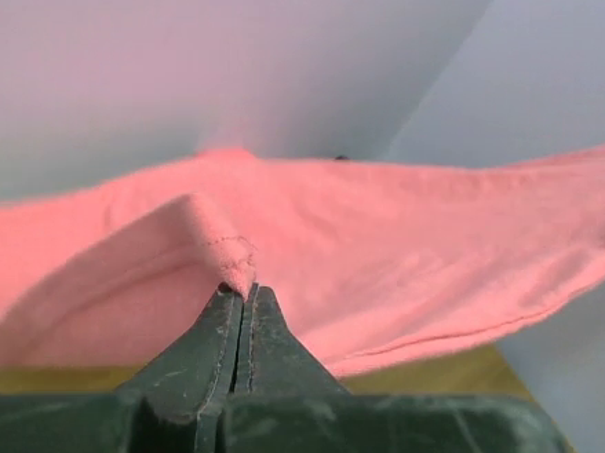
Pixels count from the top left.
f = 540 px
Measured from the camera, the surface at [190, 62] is sixty-one centimetres away.
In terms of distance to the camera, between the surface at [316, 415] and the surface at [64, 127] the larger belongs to the surface at [64, 127].
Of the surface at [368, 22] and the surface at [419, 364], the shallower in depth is the surface at [368, 22].
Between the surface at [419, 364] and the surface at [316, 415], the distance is eighty-seven centimetres.
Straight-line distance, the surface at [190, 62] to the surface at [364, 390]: fifty-one centimetres.
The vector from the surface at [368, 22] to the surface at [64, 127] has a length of forty-two centimetres.
